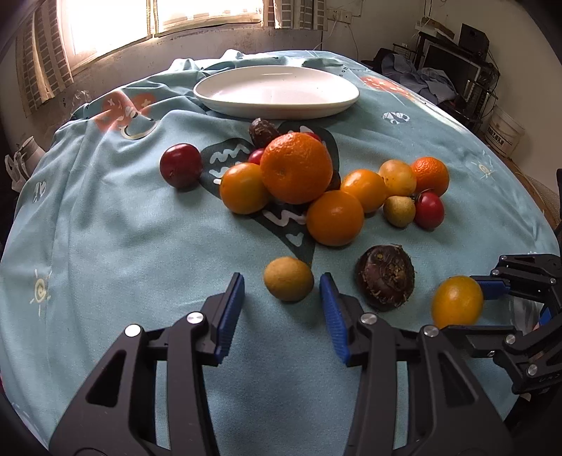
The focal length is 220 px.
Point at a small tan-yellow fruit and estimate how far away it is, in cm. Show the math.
Position in the image: (289, 283)
Edges: (273, 260), (305, 297)
Apparent span = sqrt((305 - 273)^2 + (297 - 260)^2) = 49 px
True span ≈ 2.7 cm
Distance from the camera = focal length * true span / apparent span = 220 * 2.7 / 49 = 12.1 cm
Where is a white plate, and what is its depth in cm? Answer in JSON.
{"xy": [278, 90], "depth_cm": 32.0}
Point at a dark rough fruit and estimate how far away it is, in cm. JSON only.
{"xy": [385, 281], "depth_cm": 11.2}
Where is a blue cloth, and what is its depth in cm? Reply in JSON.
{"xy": [116, 246], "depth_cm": 13.7}
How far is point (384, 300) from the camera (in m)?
0.109
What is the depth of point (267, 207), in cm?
17.0
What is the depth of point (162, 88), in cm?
28.5
